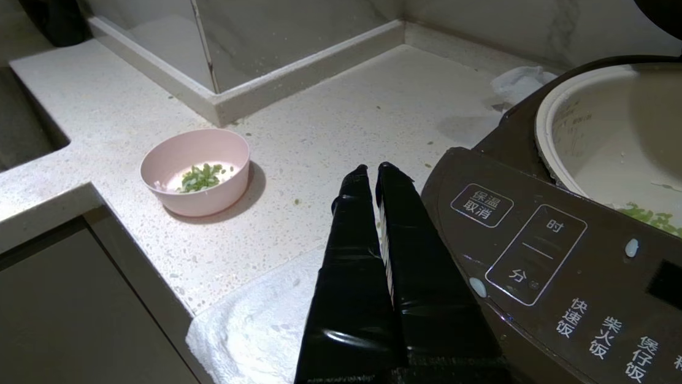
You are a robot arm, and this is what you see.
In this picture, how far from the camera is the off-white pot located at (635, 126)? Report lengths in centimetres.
32.3 centimetres
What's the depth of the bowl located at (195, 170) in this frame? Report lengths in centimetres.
49.1 centimetres
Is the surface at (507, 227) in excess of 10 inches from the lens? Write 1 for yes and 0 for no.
0
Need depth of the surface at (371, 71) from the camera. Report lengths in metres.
0.682 metres
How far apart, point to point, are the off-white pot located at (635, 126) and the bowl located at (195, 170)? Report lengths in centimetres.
46.2 centimetres
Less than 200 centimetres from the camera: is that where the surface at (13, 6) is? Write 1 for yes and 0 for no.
1
